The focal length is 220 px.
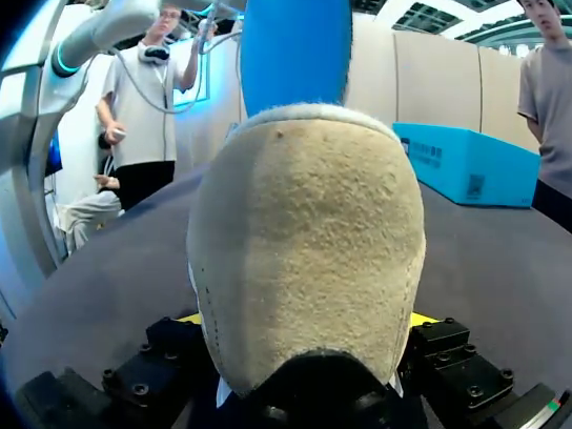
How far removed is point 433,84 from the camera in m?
1.320

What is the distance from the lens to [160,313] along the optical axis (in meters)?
0.139

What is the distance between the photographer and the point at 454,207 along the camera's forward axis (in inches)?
11.97

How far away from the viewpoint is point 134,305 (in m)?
0.144

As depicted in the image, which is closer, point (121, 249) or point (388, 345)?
point (388, 345)

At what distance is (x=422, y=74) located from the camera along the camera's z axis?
133.0cm

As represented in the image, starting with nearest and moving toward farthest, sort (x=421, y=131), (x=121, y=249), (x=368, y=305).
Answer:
(x=368, y=305) < (x=121, y=249) < (x=421, y=131)

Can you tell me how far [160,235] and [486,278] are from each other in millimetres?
383

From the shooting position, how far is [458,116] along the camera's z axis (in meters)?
1.314

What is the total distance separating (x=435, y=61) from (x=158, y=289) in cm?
220.3

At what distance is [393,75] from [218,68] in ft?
5.004

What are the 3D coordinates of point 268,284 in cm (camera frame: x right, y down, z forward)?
(-0.4, 1.6, 4.9)

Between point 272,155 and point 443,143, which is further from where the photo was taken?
point 443,143

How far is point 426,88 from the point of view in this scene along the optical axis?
1367 mm

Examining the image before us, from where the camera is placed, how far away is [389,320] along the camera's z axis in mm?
49

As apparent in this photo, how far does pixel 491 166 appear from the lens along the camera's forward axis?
0.901 feet

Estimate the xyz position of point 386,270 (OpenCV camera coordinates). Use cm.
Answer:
(2.5, 1.4, 5.0)

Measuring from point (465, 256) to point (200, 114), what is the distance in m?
2.104

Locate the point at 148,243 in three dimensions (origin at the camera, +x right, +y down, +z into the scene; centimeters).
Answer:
(-17.8, 3.4, 24.5)

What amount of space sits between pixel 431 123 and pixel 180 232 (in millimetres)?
1973

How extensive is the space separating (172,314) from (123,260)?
5.16 inches

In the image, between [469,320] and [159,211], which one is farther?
[159,211]

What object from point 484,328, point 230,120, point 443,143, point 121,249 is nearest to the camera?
point 484,328
